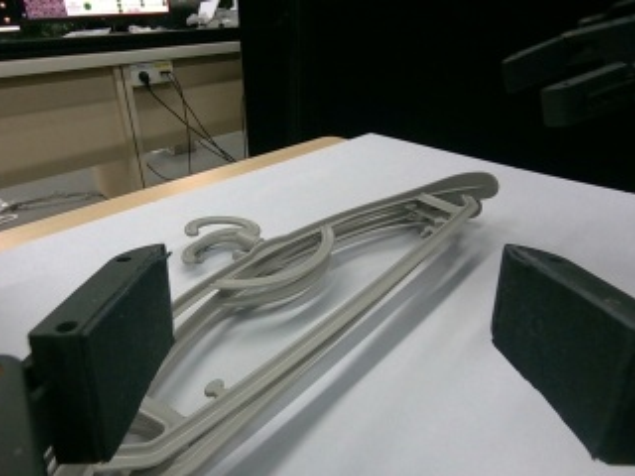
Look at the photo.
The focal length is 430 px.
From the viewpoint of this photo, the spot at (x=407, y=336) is 30.1 cm away.
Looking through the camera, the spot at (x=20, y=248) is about 40.2 cm away.
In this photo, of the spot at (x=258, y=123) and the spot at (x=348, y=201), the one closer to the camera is the spot at (x=348, y=201).
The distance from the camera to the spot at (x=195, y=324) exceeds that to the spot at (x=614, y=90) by 5.3 cm.
